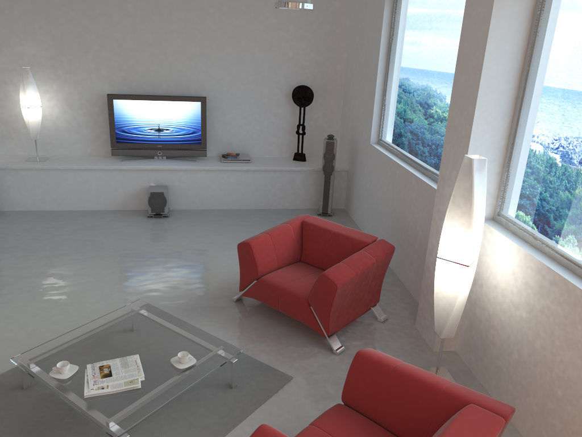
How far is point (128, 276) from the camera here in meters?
5.30

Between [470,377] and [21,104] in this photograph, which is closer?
[470,377]

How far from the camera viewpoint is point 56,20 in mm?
6766

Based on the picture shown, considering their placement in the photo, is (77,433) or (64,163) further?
(64,163)

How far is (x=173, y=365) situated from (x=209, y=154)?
4.73 m

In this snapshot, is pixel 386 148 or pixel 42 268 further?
pixel 386 148

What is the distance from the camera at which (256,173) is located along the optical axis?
7.33m

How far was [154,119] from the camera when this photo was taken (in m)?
7.18

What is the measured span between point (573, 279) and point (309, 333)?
87.1 inches

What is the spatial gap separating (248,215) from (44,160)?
2.93m

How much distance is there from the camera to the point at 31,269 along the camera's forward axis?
5.35 metres

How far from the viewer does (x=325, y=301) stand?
410cm

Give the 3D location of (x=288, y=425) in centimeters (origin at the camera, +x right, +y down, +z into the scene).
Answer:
(-2, 140, 340)

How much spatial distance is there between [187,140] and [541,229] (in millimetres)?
5233

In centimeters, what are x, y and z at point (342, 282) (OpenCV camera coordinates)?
(41, 51, 405)

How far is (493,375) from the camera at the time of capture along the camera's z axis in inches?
148

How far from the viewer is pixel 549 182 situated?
3.32 metres

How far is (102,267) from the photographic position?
5469 mm

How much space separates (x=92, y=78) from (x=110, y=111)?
1.81ft

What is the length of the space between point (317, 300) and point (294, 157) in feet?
12.9

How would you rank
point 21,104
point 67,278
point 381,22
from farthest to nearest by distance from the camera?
point 21,104
point 381,22
point 67,278

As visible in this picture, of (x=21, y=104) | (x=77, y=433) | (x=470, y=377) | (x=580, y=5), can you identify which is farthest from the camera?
(x=21, y=104)

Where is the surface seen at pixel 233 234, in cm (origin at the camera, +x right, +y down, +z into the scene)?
(-75, 20, 655)
